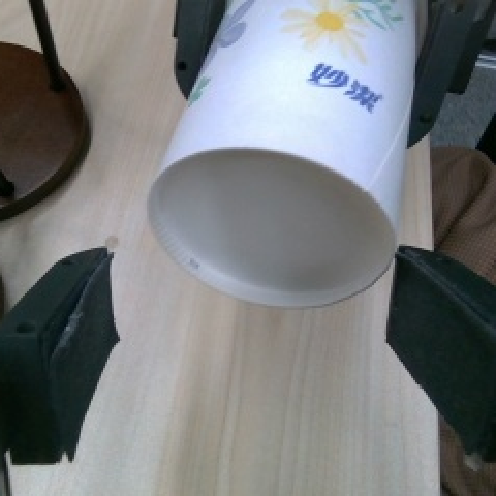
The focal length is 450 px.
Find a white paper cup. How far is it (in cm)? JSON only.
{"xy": [273, 199], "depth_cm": 9.0}
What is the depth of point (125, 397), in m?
0.18
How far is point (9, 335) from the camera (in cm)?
6.4
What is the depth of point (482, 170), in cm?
30.9
